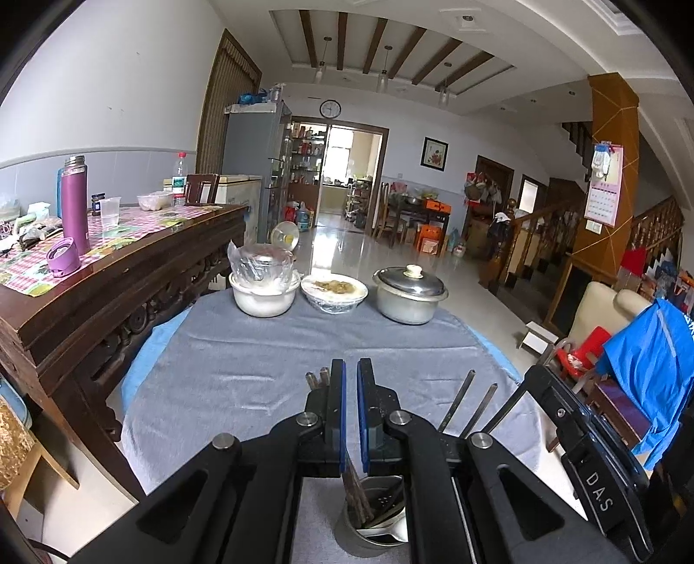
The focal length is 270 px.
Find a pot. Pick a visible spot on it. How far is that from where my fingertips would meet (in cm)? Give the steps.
Where the fingertips would meet: at (346, 367), depth ~ 13.1 cm
Pot: at (408, 294), depth ~ 67.2 cm
Forward = object depth - fingertip depth = 67.2 - 13.1 = 54.1 cm
Right of the fingertips ~ 15.9 cm
Down from the fingertips ~ -4.3 cm
Straight-line distance = sqrt(forward**2 + right**2 + down**2) = sqrt(54.1**2 + 15.9**2 + (-4.3)**2) = 56.6 cm
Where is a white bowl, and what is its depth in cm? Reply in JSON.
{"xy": [254, 304], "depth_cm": 61.0}
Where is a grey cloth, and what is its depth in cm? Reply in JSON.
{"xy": [232, 371], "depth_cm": 45.3}
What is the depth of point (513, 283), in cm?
296.3
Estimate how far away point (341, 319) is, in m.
0.693
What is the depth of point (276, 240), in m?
2.690
